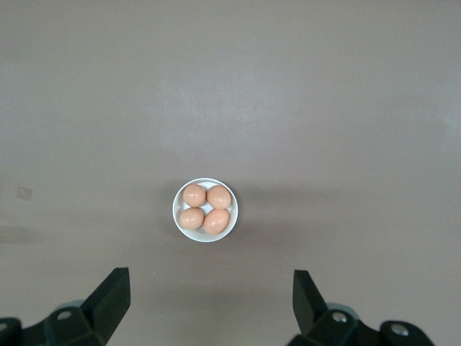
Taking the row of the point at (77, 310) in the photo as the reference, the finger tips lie above it.
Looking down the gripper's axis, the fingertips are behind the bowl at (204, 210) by 0.37 metres.
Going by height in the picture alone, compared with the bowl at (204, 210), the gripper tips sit lower.
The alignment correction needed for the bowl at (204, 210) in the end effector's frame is 0.04 metres to the left and 0.05 metres down.
